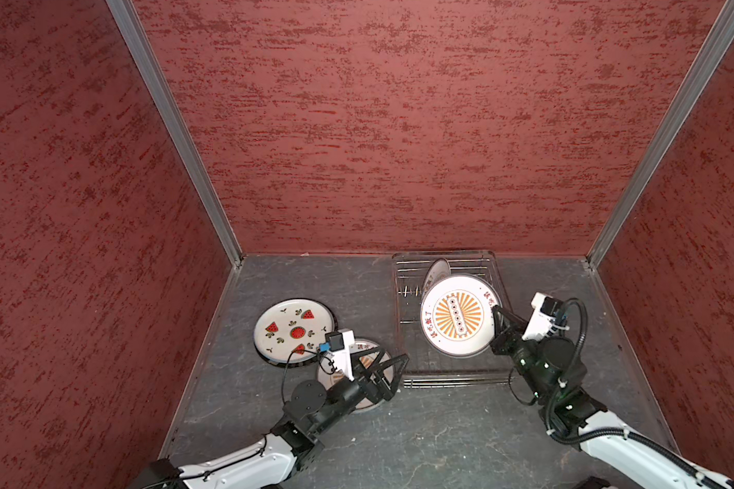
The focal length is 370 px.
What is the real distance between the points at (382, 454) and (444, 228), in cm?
69.6
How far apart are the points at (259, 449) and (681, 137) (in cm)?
114.8
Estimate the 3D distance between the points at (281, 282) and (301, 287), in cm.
6.3
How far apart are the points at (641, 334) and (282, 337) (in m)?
0.997
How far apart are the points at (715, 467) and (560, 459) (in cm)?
30.8
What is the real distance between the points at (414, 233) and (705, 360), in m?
0.807
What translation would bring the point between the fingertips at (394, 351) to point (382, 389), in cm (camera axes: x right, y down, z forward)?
-1.9, 5.4, -8.5
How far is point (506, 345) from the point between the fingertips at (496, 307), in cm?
10.4
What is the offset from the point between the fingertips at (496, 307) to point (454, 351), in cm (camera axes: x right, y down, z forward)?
-8.6, 9.6, 1.5
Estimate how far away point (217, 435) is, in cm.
86.7
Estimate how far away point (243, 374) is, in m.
0.971
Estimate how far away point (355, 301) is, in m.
1.128
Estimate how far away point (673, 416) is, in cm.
92.9
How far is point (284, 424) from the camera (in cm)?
66.1
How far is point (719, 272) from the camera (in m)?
0.798
